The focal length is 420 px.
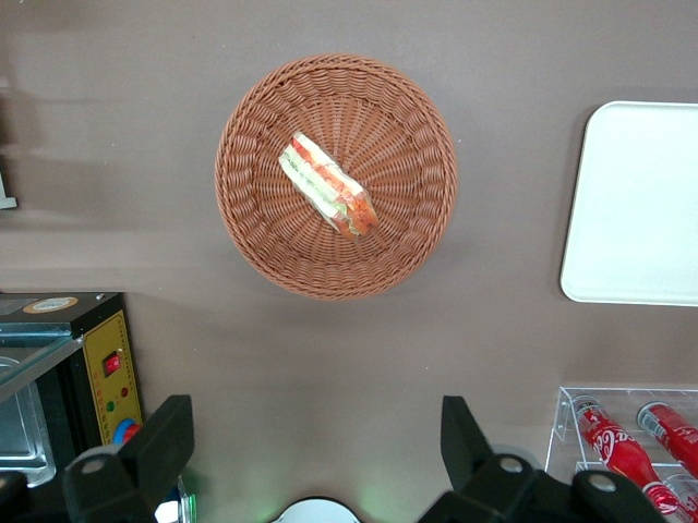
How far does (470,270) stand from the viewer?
0.60 m

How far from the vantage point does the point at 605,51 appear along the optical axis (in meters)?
0.52

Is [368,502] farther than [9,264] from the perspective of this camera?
Yes

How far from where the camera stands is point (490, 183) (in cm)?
56.5

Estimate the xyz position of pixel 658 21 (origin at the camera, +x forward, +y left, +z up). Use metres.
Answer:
(0.508, -0.368, 0.296)

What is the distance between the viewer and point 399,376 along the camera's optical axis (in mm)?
644

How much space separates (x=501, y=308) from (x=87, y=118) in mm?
623

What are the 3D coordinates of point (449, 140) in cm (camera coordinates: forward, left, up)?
(50.1, -11.6, 15.1)

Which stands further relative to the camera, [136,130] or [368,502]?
[368,502]

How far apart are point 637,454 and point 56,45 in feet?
2.93

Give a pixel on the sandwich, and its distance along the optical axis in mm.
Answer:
(328, 189), 457 mm

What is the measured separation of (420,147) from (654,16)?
316mm

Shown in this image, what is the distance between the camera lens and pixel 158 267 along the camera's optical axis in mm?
608

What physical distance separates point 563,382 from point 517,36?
49.1 cm

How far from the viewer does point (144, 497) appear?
11.2 centimetres

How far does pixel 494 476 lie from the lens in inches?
3.92

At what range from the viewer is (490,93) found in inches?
21.05

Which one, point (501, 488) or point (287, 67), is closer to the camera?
point (501, 488)
